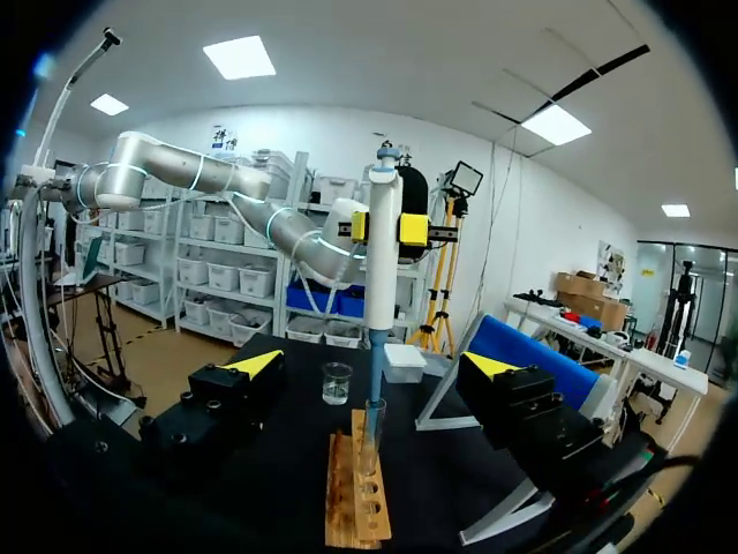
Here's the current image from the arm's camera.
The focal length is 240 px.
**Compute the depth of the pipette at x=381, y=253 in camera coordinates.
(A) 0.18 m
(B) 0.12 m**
A

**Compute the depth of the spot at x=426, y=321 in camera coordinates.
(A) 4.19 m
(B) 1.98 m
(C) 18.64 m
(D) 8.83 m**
B

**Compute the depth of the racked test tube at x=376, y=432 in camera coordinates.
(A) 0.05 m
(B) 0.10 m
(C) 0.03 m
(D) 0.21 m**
D

